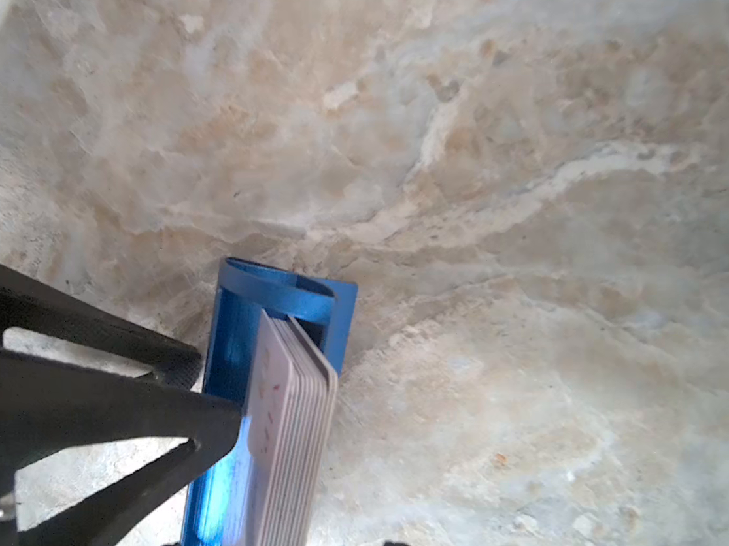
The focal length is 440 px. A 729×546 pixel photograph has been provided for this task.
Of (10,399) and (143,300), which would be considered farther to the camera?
(143,300)

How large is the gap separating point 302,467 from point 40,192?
14.4 cm

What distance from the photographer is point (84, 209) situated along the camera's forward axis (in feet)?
0.497

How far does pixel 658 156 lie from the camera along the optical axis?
143mm

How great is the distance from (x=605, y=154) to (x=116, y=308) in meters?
0.166

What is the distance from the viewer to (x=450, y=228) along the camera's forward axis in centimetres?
14.6

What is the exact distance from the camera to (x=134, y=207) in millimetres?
150

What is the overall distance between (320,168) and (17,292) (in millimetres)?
97

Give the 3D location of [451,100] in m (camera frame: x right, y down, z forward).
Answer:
(0.024, -0.047, 0.144)

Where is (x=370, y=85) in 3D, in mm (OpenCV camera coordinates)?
(0, -53, 145)

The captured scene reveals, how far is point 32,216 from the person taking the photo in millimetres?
153

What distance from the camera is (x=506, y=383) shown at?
0.482 feet

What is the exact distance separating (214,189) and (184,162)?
14 millimetres

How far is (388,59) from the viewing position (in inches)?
5.69

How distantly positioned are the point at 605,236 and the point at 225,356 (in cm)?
11.6

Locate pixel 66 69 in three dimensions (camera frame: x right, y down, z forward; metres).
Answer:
(-0.108, -0.069, 0.149)

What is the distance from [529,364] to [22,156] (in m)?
0.193

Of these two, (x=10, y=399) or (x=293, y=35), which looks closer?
(x=10, y=399)

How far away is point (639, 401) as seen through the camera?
0.146m

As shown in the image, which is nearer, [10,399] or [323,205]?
[10,399]

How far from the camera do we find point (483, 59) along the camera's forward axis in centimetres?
14.3
